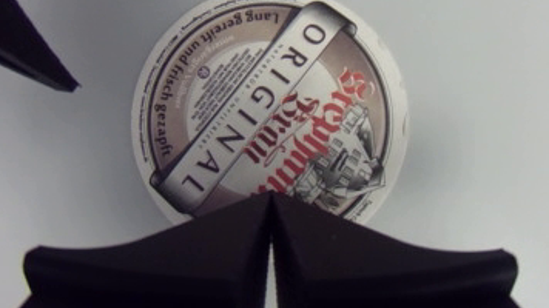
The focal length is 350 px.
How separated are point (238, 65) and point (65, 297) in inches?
3.82

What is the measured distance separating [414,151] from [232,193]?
0.213 ft

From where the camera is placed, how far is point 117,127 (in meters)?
0.129

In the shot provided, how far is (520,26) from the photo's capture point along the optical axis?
4.47 inches

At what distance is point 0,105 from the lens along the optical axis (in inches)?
5.42

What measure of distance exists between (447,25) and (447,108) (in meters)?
0.033

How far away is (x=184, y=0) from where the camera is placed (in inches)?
5.08

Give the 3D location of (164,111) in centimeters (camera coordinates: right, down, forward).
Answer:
(-4.1, -1.5, 12.6)

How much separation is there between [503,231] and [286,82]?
0.100 m

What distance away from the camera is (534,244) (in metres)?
0.108

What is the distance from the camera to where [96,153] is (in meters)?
0.129

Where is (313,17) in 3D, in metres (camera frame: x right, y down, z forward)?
(0.015, -0.050, 0.123)

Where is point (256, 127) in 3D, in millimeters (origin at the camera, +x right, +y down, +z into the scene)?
(-6, -9, 122)

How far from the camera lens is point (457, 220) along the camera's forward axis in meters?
0.113

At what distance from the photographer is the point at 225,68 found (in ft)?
0.408

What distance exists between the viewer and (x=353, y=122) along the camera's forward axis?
0.119m

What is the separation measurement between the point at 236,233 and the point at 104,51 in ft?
0.328

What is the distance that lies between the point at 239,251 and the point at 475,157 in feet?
0.304
